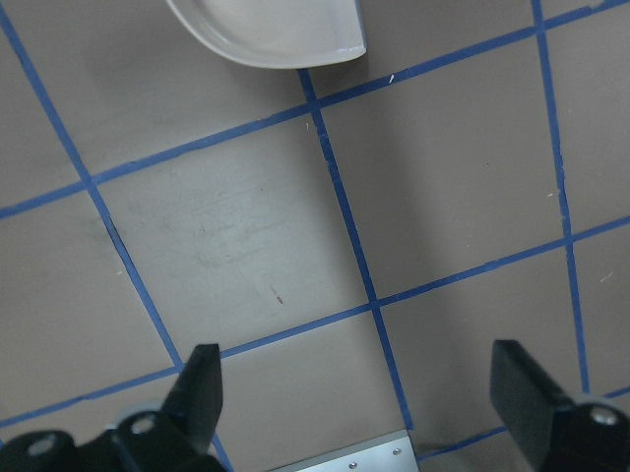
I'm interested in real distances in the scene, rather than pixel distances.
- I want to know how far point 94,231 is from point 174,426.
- Close to 43.2 centimetres.
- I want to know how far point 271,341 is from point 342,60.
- Close to 31.8 centimetres.
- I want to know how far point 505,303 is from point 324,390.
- Close to 24.5 centimetres.
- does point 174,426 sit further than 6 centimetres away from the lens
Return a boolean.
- true
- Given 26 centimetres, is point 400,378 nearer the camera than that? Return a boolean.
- false
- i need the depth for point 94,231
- Its depth is about 47.5 centimetres.
